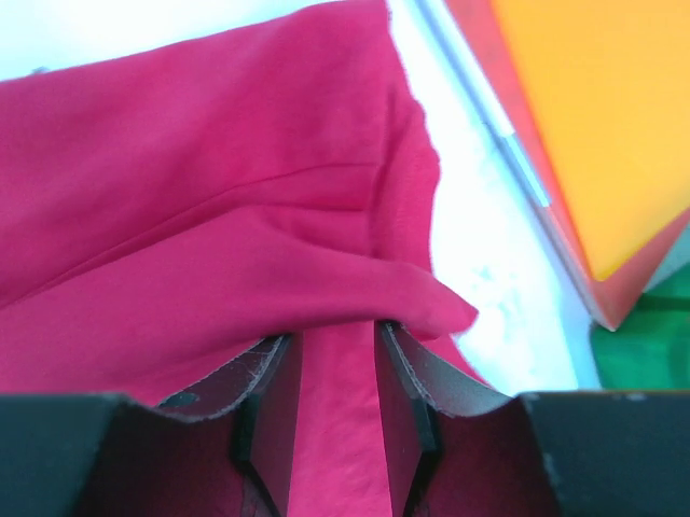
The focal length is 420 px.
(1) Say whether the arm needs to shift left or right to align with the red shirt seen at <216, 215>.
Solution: From the hand's current position, the red shirt seen at <216, 215> is to the left.
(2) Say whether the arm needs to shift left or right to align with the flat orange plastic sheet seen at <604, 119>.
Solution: From the hand's current position, the flat orange plastic sheet seen at <604, 119> is to the right.
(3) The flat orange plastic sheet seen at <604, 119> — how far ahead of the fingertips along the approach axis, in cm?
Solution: The gripper's remaining advance to be level with the flat orange plastic sheet seen at <604, 119> is 12.5 cm.
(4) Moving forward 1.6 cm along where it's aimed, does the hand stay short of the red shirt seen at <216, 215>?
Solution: Yes
